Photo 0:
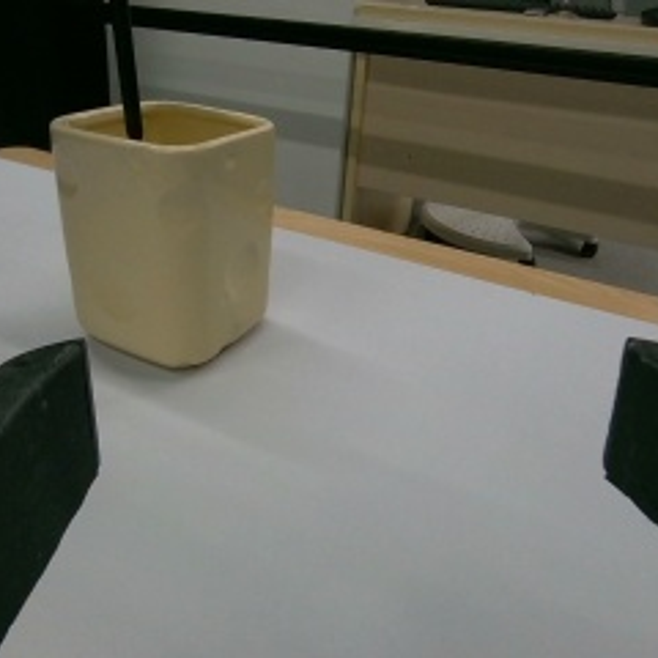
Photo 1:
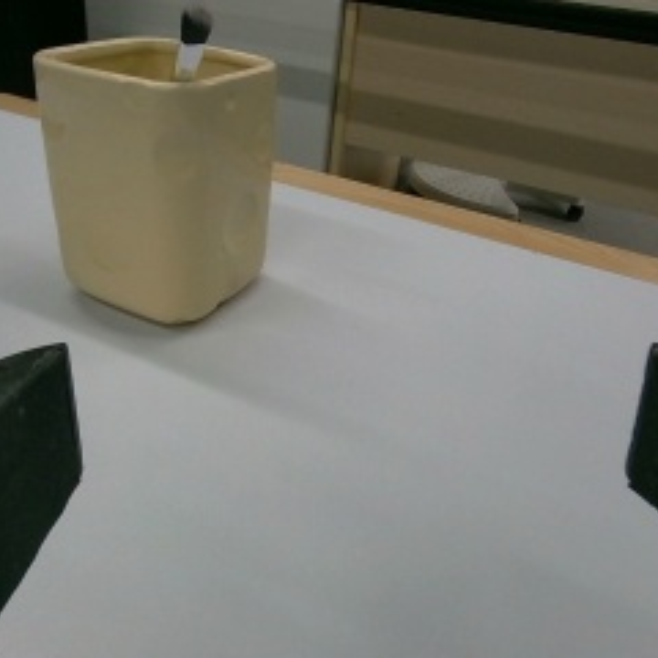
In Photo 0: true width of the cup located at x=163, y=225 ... 9 centimetres
